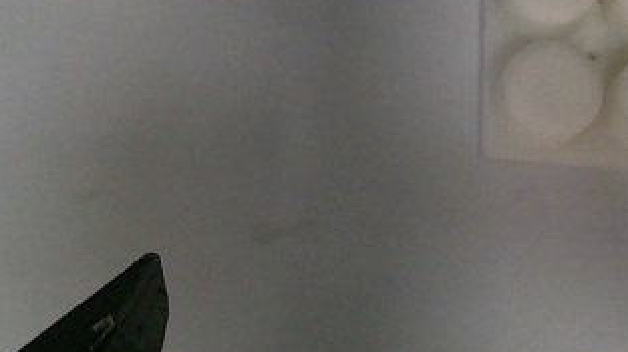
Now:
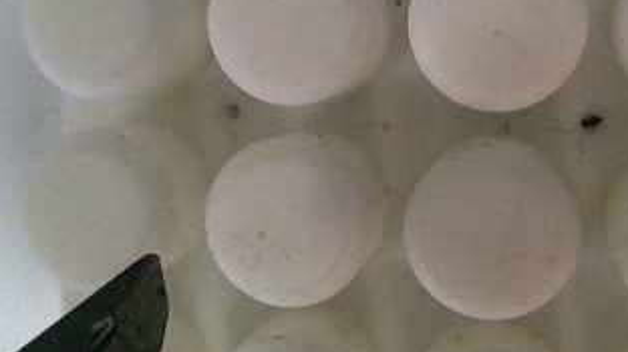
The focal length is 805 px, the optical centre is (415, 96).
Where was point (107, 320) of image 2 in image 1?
on the gripper
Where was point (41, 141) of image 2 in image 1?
out of view
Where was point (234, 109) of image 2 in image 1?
out of view
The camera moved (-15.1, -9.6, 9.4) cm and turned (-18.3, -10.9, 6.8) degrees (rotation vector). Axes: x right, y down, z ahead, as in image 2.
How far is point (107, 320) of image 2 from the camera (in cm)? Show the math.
Match in image 1: it moves with the camera, so can't triangulate
Estimated depth ≈ 8.5 cm
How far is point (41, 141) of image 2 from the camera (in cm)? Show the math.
Match in image 1: out of view, so can't triangulate
Estimated depth ≈ 14.9 cm
